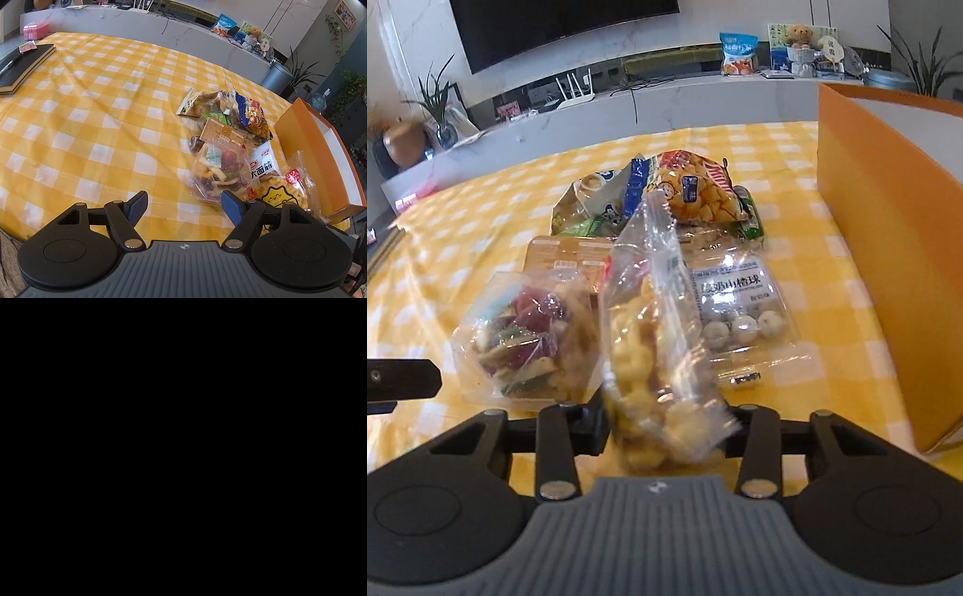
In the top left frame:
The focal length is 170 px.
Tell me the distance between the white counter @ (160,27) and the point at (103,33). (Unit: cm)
59.4 centimeters
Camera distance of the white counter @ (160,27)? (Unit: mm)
1283 millimeters
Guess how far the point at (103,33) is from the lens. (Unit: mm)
1264 millimeters
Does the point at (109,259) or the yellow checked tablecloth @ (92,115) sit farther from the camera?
the yellow checked tablecloth @ (92,115)
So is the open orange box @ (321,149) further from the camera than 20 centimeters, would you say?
yes
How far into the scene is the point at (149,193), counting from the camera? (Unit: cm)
20.7 centimeters
